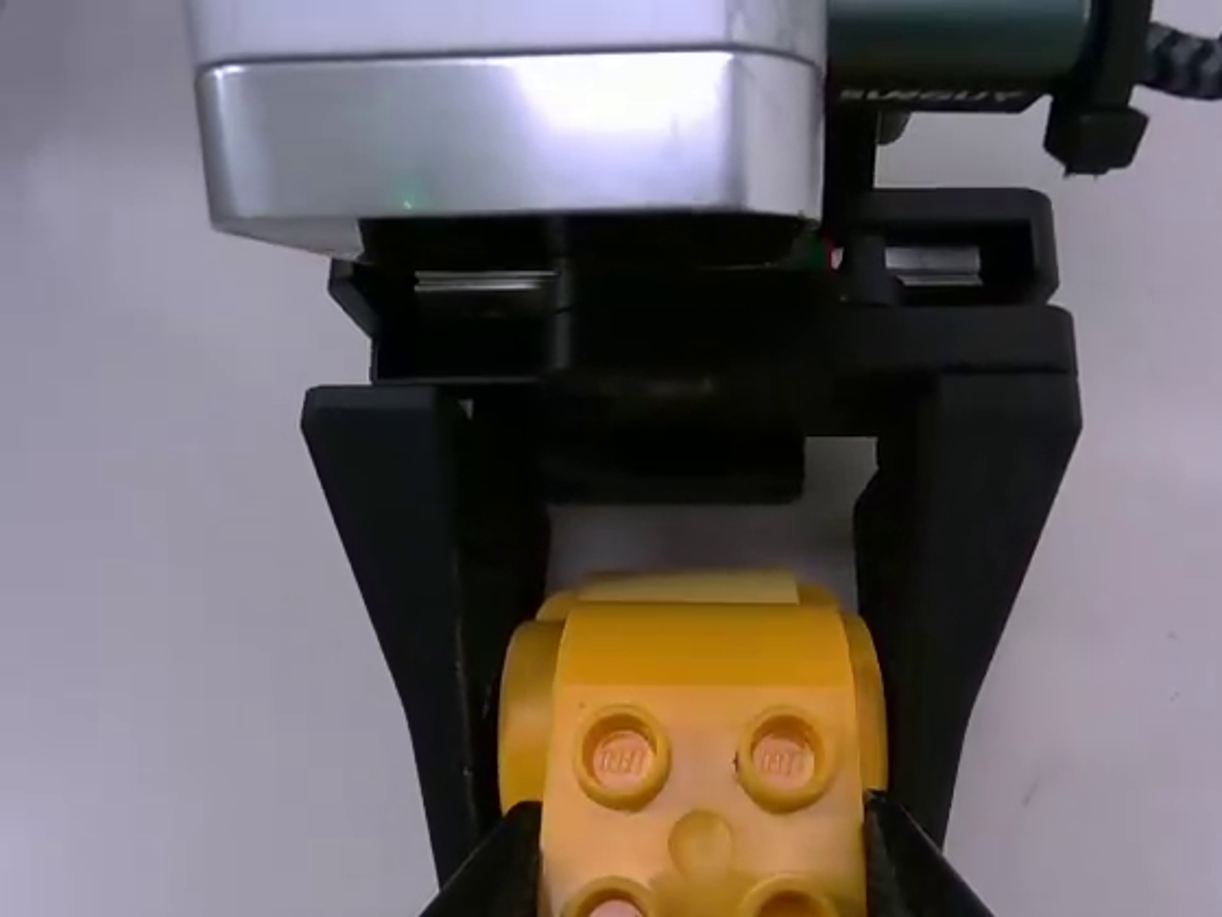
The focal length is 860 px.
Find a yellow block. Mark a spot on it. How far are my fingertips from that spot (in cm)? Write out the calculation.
Where the fingertips would meet: at (700, 848), depth ≈ 9.5 cm
Yellow block: at (695, 725), depth ≈ 9.0 cm
Ahead = object depth − fingertip depth = 9.0 − 9.5 = -0.5 cm
Right of the fingertips ≈ -0.1 cm
Down from the fingertips ≈ -1.5 cm
Distance = √(ahead² + right² + down²) = √((-0.5)² + (-0.1)² + (-1.5)²) = 1.6 cm
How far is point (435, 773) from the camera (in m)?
0.113
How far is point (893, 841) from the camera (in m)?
0.080
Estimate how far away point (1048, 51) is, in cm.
6.4
